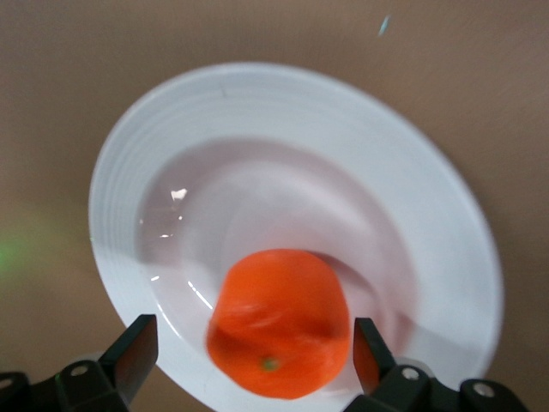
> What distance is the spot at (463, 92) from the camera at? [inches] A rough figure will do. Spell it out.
Five inches
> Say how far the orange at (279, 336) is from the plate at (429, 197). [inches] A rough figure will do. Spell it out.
Three inches
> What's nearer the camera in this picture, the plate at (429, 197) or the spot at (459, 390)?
The spot at (459, 390)
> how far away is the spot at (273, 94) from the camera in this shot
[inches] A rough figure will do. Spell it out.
Five inches
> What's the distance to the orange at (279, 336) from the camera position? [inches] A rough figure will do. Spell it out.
Five inches
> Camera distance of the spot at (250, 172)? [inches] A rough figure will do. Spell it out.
Seven inches
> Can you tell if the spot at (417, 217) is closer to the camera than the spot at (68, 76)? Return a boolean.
True
